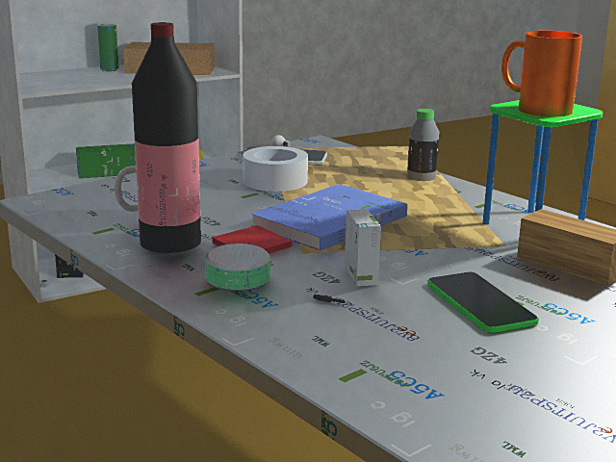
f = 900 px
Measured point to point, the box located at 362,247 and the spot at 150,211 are 1 foot apart.
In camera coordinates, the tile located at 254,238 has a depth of 4 feet.
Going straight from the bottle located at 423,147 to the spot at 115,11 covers 5 feet.
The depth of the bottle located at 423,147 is 5 feet.
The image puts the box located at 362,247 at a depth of 4 feet.
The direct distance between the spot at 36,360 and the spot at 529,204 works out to 4 feet.
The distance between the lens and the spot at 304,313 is 4 feet.
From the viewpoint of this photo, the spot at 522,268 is 4 feet away.
